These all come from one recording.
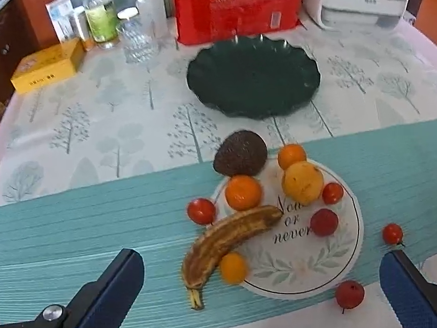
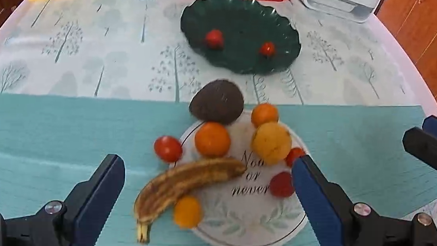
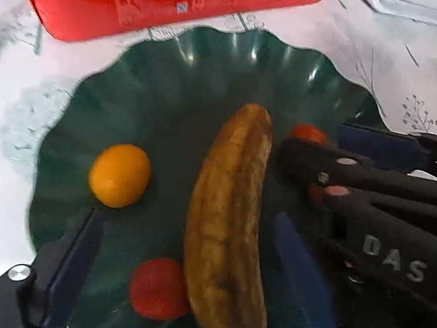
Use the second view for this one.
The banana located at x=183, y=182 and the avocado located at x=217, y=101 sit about 109 millimetres from each other.
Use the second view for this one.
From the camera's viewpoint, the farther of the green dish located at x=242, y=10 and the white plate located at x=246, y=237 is the green dish.
